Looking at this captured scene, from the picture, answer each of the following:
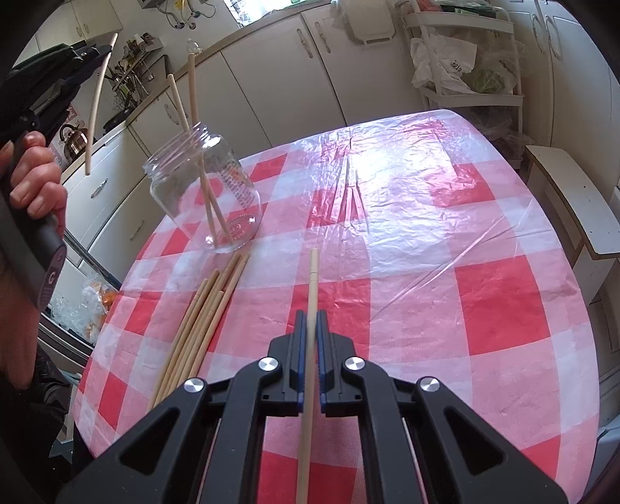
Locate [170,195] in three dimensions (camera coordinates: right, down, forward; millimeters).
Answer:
(-119, -54, 171)

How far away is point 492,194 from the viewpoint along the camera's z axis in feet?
0.485

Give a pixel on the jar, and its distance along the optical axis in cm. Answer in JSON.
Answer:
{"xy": [205, 186], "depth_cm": 17.6}

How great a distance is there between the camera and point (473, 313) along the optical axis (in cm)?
10.8

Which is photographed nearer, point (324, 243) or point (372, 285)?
point (372, 285)

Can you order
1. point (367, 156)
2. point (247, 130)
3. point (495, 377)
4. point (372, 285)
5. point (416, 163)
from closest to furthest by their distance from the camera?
point (495, 377) < point (372, 285) < point (416, 163) < point (367, 156) < point (247, 130)

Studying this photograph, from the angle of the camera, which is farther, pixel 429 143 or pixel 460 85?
pixel 460 85

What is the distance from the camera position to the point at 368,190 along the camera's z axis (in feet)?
0.680

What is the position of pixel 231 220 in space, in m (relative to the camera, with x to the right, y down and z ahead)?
(-0.071, -0.035, 0.203)

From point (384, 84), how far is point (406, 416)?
100.3 cm

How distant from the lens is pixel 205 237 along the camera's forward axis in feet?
0.696

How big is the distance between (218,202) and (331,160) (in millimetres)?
145

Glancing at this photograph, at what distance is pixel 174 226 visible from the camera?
324 millimetres

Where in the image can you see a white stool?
(573, 193)

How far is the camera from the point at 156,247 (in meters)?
0.305

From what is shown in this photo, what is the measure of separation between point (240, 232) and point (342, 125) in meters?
0.901

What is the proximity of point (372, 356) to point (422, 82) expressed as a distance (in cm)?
81.9

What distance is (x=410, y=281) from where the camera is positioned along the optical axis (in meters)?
0.138

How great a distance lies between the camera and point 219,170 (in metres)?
0.177
